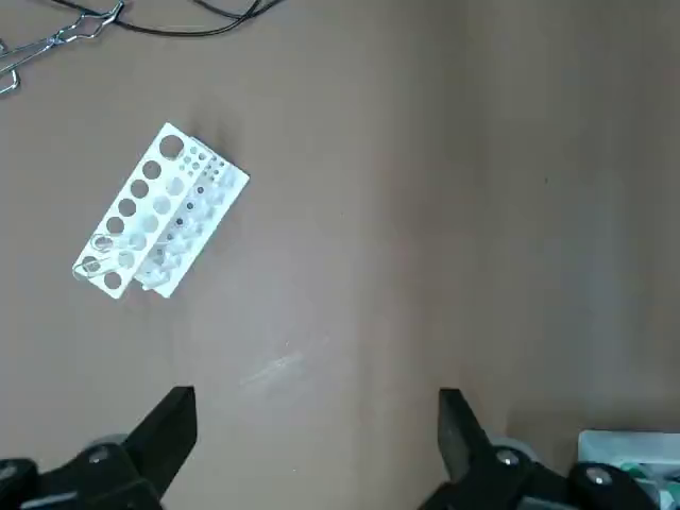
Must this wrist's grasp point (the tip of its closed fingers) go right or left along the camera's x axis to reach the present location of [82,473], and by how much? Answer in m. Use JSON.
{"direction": "left", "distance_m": 0.049}

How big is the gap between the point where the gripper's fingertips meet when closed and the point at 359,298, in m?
0.462

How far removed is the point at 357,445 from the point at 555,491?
1.977ft

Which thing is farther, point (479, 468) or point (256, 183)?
point (256, 183)

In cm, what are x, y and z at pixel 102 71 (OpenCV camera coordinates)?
(-34.0, -26.9, 58.1)

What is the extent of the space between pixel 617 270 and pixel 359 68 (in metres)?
0.481

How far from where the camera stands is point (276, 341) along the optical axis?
0.625 meters

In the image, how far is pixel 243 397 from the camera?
2.087 ft

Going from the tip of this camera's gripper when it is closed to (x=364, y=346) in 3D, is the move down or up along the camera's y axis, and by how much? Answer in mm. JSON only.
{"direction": "down", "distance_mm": 80}

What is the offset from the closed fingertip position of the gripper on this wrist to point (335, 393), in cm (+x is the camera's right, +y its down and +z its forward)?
(-0.2, 15.4, 47.9)

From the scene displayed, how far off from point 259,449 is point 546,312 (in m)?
0.491

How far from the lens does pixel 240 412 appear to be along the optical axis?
0.639 meters

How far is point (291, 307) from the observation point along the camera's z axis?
0.618 meters

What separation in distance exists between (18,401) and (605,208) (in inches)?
36.96

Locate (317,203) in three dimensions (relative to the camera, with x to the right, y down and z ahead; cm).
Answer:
(-3.6, -8.3, 60.0)

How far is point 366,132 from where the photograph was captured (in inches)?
23.14

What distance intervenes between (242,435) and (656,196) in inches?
28.25

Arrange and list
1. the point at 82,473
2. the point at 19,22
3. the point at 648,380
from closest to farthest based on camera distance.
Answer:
the point at 82,473, the point at 19,22, the point at 648,380

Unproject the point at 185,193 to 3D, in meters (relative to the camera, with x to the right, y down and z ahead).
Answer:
(-0.192, -0.082, 0.505)

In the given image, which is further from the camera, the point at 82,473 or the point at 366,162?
the point at 366,162

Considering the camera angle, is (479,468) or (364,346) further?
(364,346)

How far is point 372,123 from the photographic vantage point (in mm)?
586

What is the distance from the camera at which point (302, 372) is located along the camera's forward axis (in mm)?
630

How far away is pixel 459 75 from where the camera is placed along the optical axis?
57.8cm

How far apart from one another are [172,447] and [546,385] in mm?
641

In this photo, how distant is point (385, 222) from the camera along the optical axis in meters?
0.603

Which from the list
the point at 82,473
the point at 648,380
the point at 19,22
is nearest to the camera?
the point at 82,473
